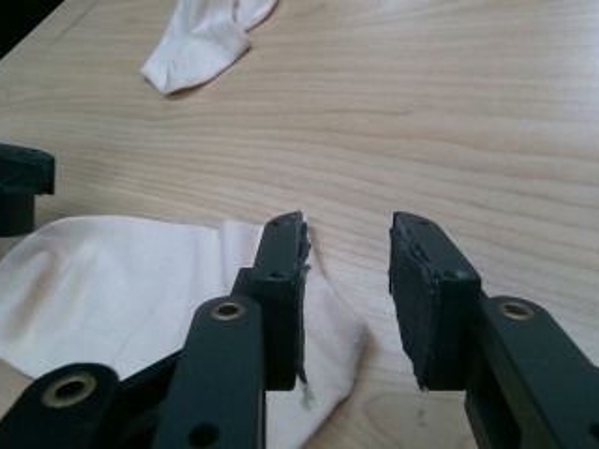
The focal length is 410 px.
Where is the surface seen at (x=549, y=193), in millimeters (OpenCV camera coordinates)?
(92, -11, 145)

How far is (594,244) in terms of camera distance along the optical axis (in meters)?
0.130

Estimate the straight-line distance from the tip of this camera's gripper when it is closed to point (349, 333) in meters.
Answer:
0.045

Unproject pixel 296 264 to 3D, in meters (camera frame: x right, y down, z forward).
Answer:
(0.000, 0.008, 0.081)

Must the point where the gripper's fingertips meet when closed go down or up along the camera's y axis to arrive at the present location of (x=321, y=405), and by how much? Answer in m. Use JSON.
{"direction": "down", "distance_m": 0.053}

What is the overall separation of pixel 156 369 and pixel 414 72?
0.192m

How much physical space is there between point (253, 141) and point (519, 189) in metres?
0.133

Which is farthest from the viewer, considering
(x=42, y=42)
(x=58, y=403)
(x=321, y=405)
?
(x=42, y=42)

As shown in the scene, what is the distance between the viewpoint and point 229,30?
0.278m

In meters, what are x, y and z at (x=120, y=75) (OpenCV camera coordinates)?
(-0.140, -0.117, 0.324)

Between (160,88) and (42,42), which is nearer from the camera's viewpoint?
(160,88)

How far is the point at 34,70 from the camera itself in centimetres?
39.7

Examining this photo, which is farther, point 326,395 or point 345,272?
point 345,272

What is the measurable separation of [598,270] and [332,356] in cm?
9.1

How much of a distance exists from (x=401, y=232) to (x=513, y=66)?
0.462 ft

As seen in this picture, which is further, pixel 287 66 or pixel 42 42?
pixel 42 42

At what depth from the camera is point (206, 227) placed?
0.649 feet

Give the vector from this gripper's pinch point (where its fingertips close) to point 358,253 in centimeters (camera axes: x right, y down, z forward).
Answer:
(1.0, 0.5, 4.9)

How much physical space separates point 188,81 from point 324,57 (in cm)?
9.2

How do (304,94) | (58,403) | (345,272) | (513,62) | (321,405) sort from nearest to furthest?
(58,403) < (321,405) < (345,272) < (513,62) < (304,94)

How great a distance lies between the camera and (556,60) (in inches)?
6.99

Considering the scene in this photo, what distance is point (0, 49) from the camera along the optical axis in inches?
20.12

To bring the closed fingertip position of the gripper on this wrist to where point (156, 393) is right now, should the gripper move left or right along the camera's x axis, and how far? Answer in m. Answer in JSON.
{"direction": "left", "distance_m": 0.036}

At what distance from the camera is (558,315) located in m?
0.123

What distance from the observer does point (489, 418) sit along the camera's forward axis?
0.217 ft

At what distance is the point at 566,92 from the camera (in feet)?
0.547

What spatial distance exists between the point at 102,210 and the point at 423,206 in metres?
0.178
